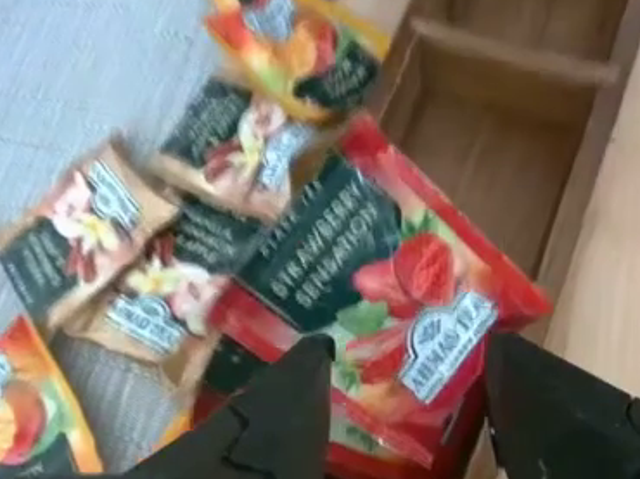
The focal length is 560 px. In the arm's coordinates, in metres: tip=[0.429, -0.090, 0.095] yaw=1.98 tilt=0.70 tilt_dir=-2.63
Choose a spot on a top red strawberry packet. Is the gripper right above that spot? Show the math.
Top red strawberry packet: at (374, 270)
Going straight down, the gripper lands at: (403, 369)
Offset right in the picture ≈ -0.006 m
Offset up in the picture ≈ 0.023 m
Picture right, in the arm's axes = (cos(yaw), sin(yaw)) = (cos(1.98), sin(1.98)) = (-0.398, 0.917)
Picture up, in the arm's axes = (-sin(yaw), cos(yaw)) = (-0.917, -0.398)
Move = offset right × picture right + offset up × picture up = -0.006 × (-0.398, 0.917) + 0.023 × (-0.917, -0.398) = (-0.019, -0.015) m
Goal = tip + move = (0.429, -0.090) + (-0.019, -0.015) = (0.410, -0.105) m
Distance to move = √((-0.019)² + (-0.015)²) = 0.024 m
Lined up (within 0.02 m)? 0.024 ≥ 0.02, so no
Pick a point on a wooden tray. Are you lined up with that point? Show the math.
Wooden tray: at (497, 25)
Going straight down, the gripper lands at: (403, 369)
Offset right in the picture ≈ 0.045 m
Offset up in the picture ≈ 0.153 m
Picture right, in the arm's axes = (cos(yaw), sin(yaw)) = (cos(1.98), sin(1.98)) = (-0.398, 0.917)
Picture up, in the arm's axes = (-sin(yaw), cos(yaw)) = (-0.917, -0.398)
Move = offset right × picture right + offset up × picture up = 0.045 × (-0.398, 0.917) + 0.153 × (-0.917, -0.398) = (-0.158, -0.020) m
Goal = tip + move = (0.429, -0.090) + (-0.158, -0.020) = (0.271, -0.110) m
Distance to move = √((-0.158)² + (-0.020)²) = 0.159 m
Lined up (within 0.02 m)? 0.159 ≥ 0.02, so no
